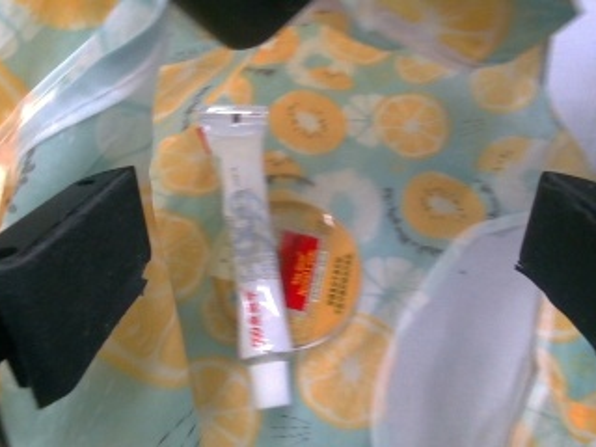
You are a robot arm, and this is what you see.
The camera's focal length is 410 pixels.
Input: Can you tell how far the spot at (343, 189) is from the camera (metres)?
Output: Depth: 0.233 m.
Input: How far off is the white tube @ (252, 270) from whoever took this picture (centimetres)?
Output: Around 16.5 cm.
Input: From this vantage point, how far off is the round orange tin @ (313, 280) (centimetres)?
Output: 18.8 cm.
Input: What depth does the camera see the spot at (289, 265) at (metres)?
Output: It's 0.189 m away.
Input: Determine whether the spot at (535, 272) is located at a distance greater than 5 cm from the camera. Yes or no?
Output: yes
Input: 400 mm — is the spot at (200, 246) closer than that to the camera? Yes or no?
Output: yes
